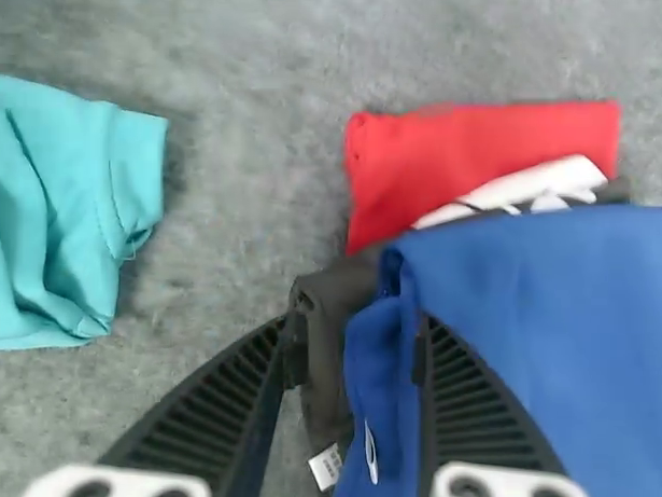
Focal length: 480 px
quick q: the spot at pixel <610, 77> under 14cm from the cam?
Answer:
No
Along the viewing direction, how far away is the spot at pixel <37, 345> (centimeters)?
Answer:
18.8
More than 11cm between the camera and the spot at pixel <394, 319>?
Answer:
Yes
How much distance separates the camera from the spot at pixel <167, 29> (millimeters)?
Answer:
217
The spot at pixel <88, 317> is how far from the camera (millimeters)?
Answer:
196
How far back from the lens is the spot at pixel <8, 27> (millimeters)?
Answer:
204
